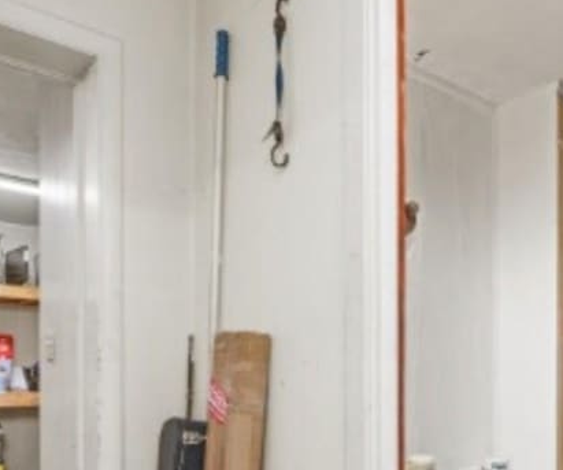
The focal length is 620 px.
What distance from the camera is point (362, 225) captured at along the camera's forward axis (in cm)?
121

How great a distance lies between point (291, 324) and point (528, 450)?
169 cm

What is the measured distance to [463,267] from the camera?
264 cm

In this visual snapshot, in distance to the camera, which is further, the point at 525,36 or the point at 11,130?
the point at 11,130

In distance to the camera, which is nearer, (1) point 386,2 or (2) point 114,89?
(1) point 386,2

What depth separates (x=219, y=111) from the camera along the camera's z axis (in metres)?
1.76

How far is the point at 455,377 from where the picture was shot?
252cm

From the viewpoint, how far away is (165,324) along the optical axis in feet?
5.95

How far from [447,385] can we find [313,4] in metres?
1.66

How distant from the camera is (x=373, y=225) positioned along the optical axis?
3.95ft

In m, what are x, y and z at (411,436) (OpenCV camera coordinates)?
(0.49, 0.75, 2.26)

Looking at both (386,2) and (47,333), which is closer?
(386,2)

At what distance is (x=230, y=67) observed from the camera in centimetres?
176

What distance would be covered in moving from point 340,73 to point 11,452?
16.5ft

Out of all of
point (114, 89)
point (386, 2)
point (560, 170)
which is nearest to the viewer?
point (386, 2)

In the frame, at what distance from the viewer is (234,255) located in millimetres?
1689

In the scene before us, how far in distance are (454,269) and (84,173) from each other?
5.06ft

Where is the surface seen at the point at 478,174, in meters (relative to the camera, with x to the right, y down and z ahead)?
(0.88, -0.27, 2.76)

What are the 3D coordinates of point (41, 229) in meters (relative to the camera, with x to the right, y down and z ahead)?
(-0.90, -0.02, 2.34)

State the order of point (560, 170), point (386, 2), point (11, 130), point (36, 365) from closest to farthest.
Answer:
point (386, 2) → point (560, 170) → point (11, 130) → point (36, 365)

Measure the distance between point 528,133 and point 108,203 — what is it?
1918 millimetres

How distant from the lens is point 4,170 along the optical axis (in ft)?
13.3

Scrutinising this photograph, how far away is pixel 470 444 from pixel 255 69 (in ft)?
5.97
